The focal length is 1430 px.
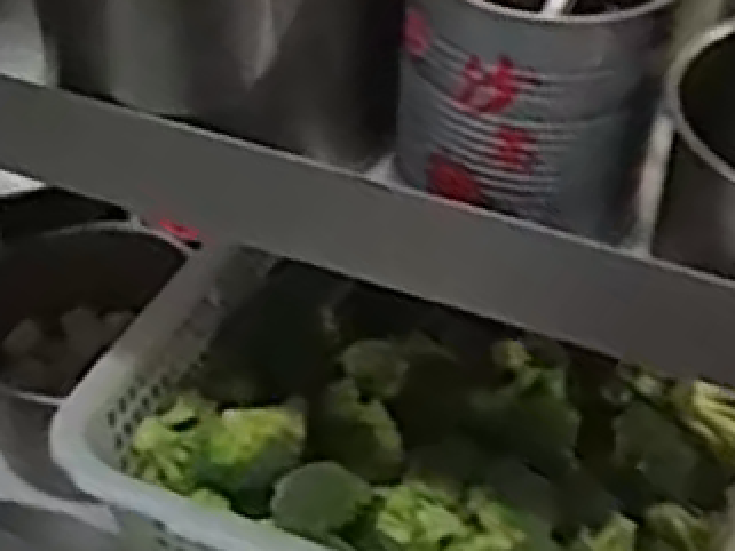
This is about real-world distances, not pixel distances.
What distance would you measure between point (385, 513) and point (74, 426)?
157mm

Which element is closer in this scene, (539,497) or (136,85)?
(136,85)

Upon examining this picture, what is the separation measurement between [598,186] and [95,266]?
1.514 ft

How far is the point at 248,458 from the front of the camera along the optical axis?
69.8 centimetres

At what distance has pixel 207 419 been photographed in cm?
74.4

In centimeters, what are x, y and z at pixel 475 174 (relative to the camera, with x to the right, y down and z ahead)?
(3.9, -3.6, 52.1)

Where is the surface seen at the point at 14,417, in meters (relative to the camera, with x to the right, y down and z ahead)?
(-0.222, 0.089, 0.888)

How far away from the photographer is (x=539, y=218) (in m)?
0.528

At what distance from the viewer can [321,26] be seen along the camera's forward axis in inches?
21.89

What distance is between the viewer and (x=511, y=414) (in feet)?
2.479

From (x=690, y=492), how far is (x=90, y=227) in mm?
407

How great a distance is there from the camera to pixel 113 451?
714 millimetres

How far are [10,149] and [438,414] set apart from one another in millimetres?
261

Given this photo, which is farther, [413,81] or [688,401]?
[688,401]

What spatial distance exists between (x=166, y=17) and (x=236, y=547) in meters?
0.257

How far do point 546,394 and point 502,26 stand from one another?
0.315m

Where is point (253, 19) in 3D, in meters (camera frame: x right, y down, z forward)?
(-0.042, -0.094, 0.530)

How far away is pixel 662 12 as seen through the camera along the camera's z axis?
1.607 feet

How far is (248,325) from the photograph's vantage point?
2.672 ft

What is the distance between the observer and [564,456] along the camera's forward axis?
29.72 inches
